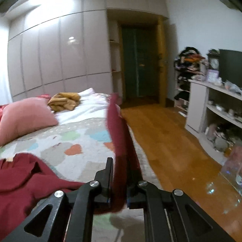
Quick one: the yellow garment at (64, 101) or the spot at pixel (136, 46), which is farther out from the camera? the spot at pixel (136, 46)
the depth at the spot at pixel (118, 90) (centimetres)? around 262.1 cm
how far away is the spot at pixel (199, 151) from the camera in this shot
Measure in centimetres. around 102.5 cm
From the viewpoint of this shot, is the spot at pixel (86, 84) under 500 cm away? yes
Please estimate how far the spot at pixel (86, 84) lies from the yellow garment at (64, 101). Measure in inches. around 49.4 in
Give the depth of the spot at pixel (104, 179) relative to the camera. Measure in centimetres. around 7.7 cm
